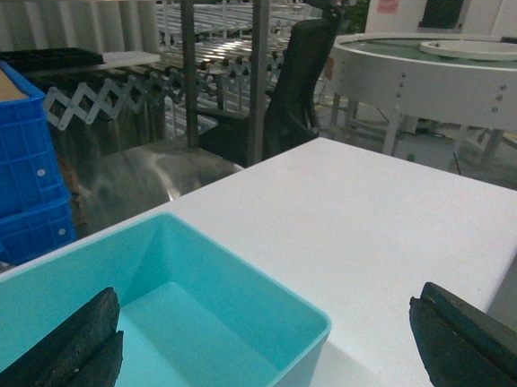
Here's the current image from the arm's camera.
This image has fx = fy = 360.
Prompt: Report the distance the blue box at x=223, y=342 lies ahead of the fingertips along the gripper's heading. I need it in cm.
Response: 18.4

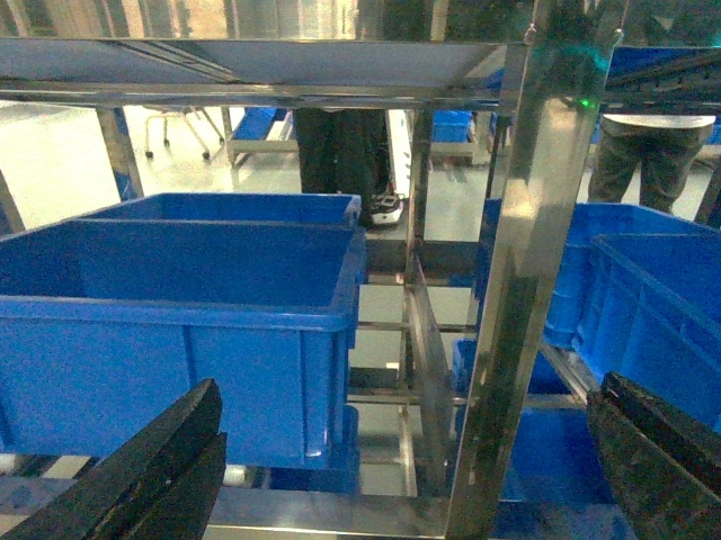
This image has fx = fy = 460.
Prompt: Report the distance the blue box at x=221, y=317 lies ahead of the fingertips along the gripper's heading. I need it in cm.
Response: 22.6

